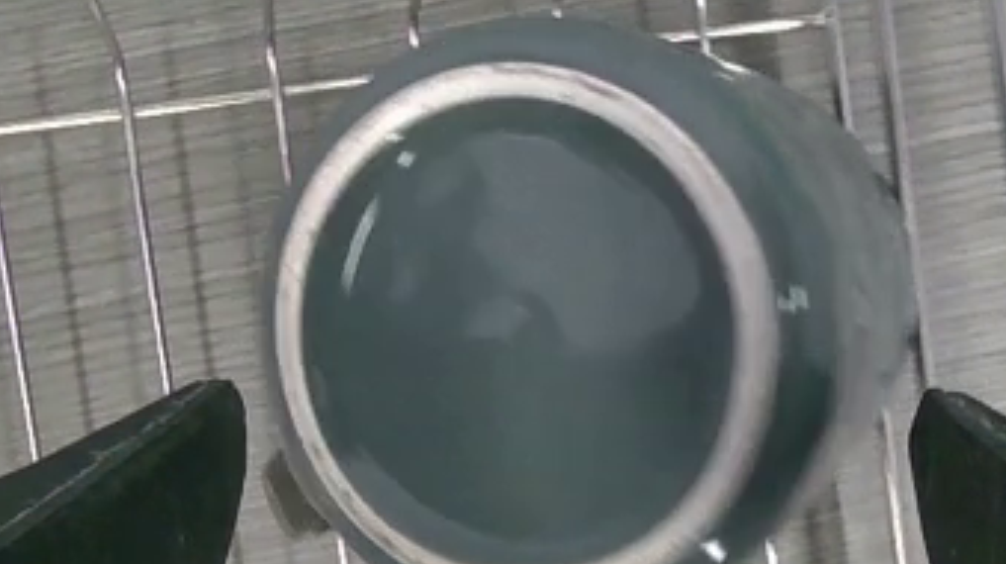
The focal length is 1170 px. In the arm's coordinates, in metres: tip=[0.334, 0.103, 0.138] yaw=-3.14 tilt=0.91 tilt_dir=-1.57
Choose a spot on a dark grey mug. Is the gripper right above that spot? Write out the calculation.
Dark grey mug: pixel (592, 313)
Where the gripper would land: (570, 420)
Offset right in the picture ≈ 0.003 m
Offset up in the picture ≈ 0.013 m
Picture right, in the arm's axes = (cos(yaw), sin(yaw)) = (cos(-3.14), sin(-3.14)) = (-1.000, -0.002)
Picture up, in the arm's axes = (-sin(yaw), cos(yaw)) = (0.002, -1.000)
Move = offset right × picture right + offset up × picture up = 0.003 × (-1.000, -0.002) + 0.013 × (0.002, -1.000) = (-0.003, -0.013) m
Target = tip + move = (0.334, 0.103) + (-0.003, -0.013) = (0.331, 0.090) m
Length of the move = √((-0.003)² + (-0.013)²) = 0.013 m
Lined up (within 0.02 m)? 0.013 < 0.02, so yes
